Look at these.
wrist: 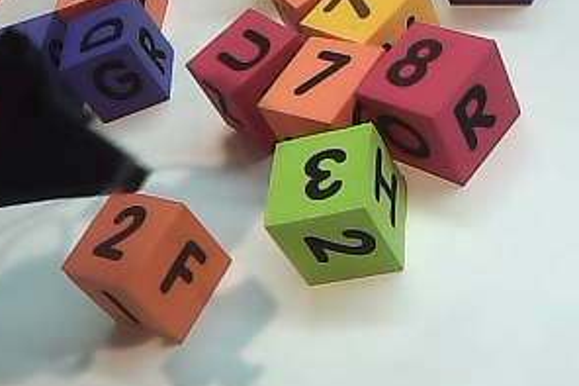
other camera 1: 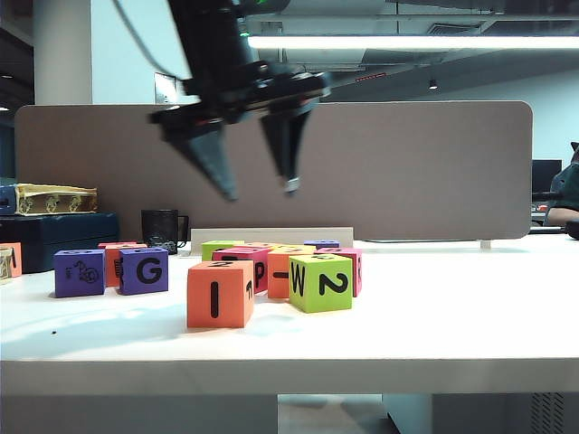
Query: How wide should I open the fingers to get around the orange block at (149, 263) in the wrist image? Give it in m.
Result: 0.070 m.
